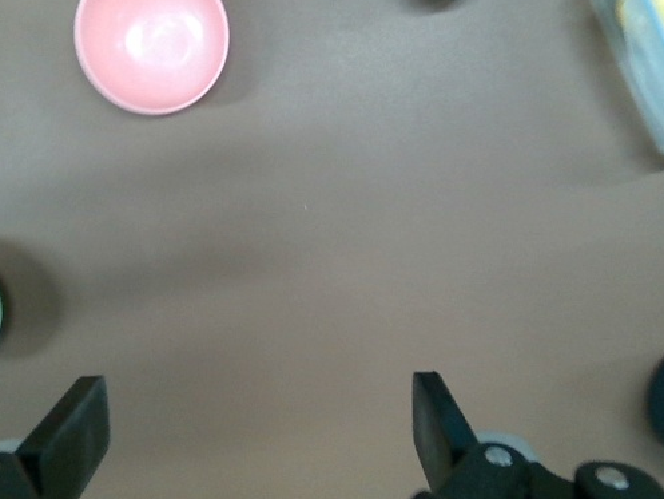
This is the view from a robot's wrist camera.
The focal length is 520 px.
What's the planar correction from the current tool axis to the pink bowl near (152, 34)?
0.12 m left, 0.17 m up
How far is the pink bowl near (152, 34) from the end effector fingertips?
0.40 m
